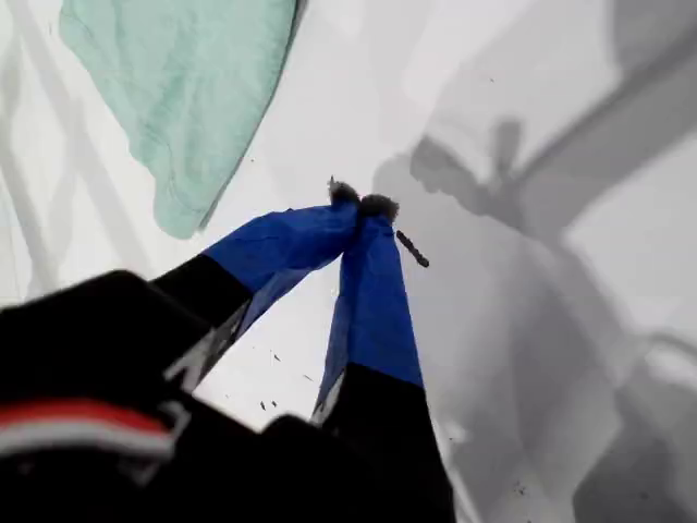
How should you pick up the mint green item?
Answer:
Pinch a fold or edge and lift gently
What's the range from the camera to pixel column 479, row 85? Answer in a sentence.
Answer:
The range from the camera to pixel column 479, row 85 is 142 millimetres.
Compute the depth of the spot at column 184, row 87 in camera coordinates. Answer in a sentence.
Answer:
Relative to the camera, the spot at column 184, row 87 sits at a depth of 227 millimetres.
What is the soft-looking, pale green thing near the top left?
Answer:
A piece of fabric
How far into the scene is pixel column 655, row 33, counting from the camera? Answer in a sentence.
Answer:
The estimated depth of pixel column 655, row 33 from the camera is 113 millimetres.
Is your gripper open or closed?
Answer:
Closed, or nearly so
